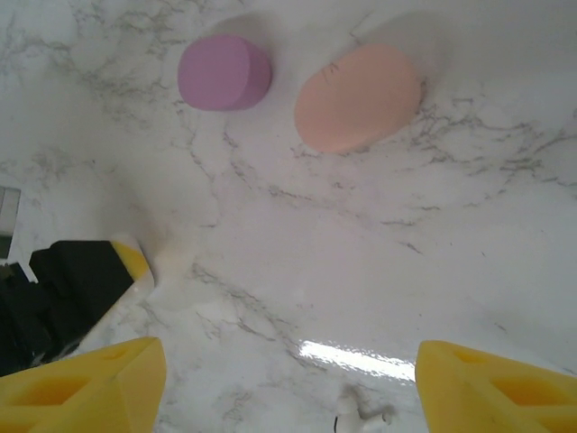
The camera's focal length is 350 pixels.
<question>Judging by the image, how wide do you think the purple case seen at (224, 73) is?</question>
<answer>0.041 m.</answer>
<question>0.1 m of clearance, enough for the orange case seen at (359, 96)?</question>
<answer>Yes.</answer>
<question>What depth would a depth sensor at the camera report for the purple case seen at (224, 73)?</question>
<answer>0.199 m.</answer>
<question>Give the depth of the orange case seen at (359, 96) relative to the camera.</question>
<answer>0.156 m.</answer>
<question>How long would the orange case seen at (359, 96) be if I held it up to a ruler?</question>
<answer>0.060 m.</answer>
